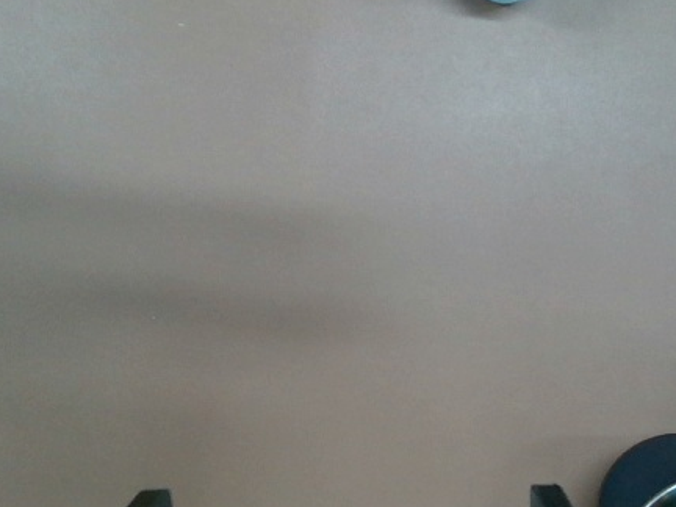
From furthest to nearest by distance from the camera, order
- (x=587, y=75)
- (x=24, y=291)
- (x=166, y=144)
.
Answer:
(x=24, y=291), (x=166, y=144), (x=587, y=75)

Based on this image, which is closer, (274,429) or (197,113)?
(197,113)

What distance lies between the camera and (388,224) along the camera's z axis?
573mm

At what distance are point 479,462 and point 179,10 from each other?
52.0 cm

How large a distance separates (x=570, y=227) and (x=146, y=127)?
1.330 feet

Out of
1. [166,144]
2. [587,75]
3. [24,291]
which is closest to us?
[587,75]

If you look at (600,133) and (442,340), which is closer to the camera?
(600,133)

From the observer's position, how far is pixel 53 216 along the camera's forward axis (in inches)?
23.61

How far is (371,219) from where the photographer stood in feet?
1.881

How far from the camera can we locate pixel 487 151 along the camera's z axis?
552mm

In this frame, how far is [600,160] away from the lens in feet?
1.784

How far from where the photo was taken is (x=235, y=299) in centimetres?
59.9

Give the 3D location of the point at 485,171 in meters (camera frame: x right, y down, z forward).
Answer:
(0.138, -0.076, 0.556)

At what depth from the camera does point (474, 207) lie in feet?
1.844

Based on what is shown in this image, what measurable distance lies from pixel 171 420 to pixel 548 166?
449mm

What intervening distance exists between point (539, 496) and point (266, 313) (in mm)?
482

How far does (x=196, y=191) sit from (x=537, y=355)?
366mm

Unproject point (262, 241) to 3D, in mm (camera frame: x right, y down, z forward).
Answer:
(-71, -11, 586)

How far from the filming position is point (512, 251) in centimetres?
56.6

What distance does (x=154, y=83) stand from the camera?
22.41 inches

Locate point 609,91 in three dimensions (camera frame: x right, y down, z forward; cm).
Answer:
(24.6, -14.7, 53.2)

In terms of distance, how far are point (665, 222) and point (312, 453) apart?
41.8cm

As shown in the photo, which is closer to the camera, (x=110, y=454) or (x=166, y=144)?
(x=166, y=144)
